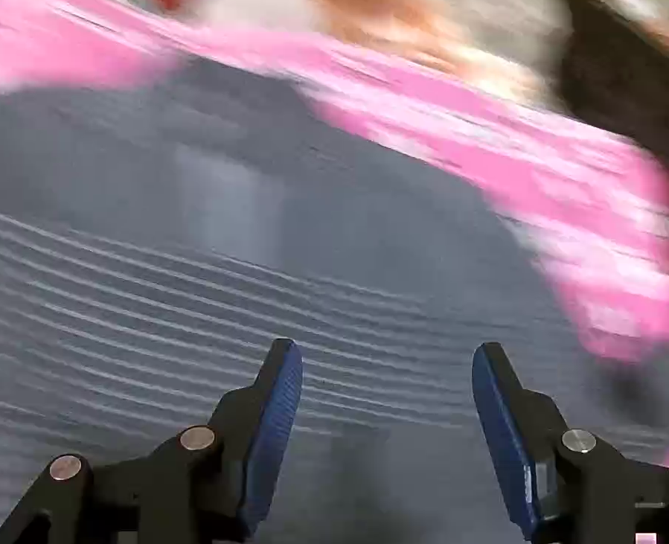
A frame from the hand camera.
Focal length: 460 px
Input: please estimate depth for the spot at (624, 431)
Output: It's roughly 25.5 centimeters from the lens.
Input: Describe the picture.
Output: A blurry view past two black gripper fingers with blue pads shows a dark grey surface with pale lines and a bright pink material along its edge.
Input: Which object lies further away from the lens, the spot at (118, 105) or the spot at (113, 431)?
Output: Farther: the spot at (118, 105)
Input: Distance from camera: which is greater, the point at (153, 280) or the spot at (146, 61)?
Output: The spot at (146, 61) is the more distant one.
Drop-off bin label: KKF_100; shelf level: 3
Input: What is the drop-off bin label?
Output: The drop-off bin label is KKF_100.
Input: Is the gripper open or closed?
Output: Open
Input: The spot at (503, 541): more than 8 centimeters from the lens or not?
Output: Yes
